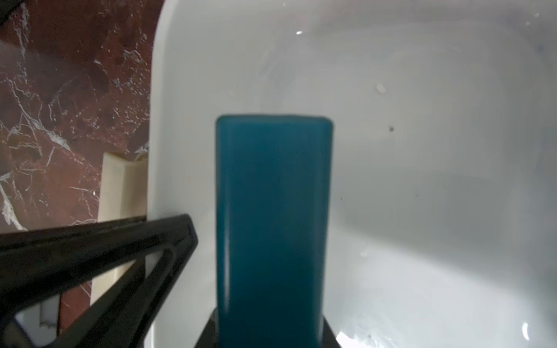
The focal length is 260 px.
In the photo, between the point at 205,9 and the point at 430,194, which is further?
the point at 430,194

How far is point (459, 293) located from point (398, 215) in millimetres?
41

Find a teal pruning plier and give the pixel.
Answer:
(271, 223)

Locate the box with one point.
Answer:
[463, 142]

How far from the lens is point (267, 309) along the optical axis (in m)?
0.065

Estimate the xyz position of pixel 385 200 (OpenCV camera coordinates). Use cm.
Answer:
(5.3, 1.2, 13.4)

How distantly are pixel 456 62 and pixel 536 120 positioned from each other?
0.038 meters

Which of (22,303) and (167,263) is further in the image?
(167,263)

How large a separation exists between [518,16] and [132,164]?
0.196 m

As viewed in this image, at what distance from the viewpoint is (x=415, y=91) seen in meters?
0.127

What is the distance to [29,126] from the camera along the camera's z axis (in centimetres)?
24.1

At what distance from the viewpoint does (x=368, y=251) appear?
13.8 centimetres

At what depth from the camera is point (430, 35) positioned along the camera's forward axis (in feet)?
0.404

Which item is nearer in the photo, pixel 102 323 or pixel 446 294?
pixel 102 323

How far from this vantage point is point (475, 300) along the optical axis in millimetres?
124

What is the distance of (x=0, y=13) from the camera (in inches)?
9.23

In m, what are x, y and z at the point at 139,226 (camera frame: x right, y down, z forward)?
(-0.051, 0.018, 0.094)

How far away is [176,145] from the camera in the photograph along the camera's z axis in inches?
4.28
